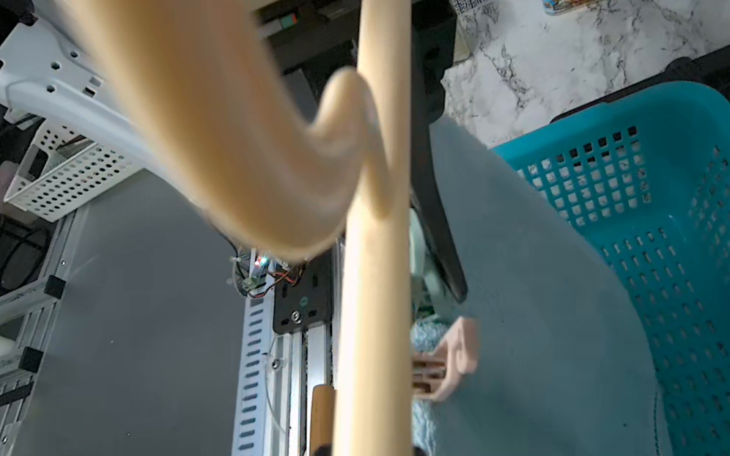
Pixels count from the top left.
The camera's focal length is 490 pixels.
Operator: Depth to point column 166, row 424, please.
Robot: About 564 mm
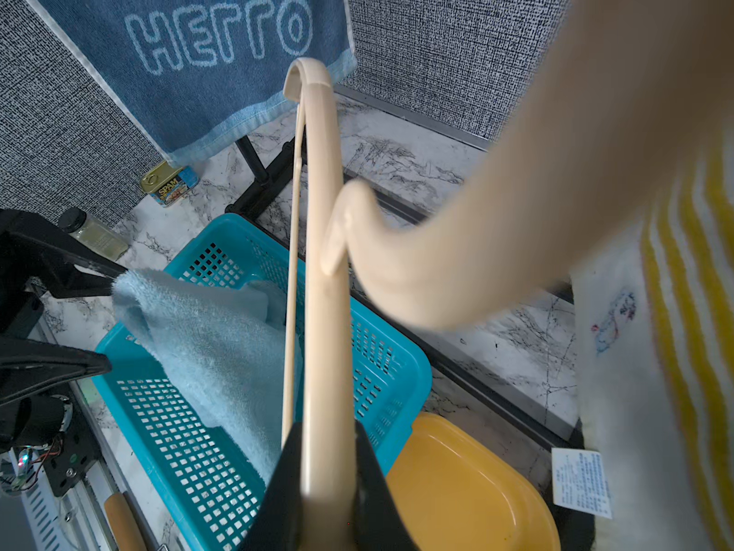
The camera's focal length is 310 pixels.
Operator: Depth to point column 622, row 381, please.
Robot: About 215 mm
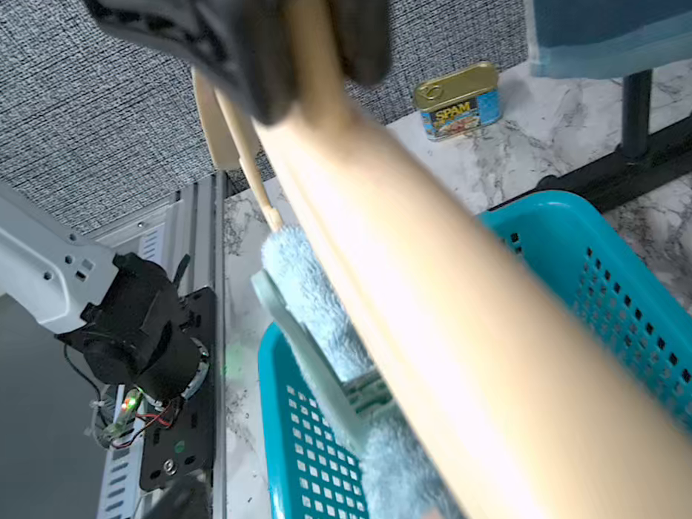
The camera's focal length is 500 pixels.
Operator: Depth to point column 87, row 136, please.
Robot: About 677 mm
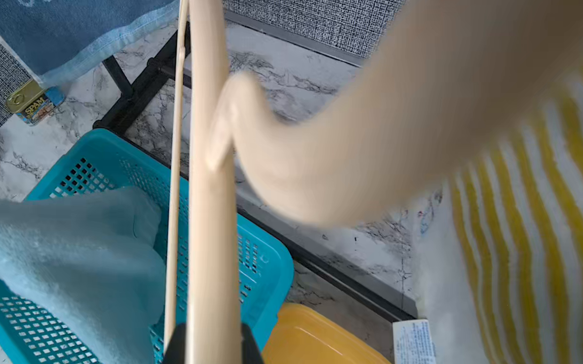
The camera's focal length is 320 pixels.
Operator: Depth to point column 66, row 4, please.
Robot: About 292 mm
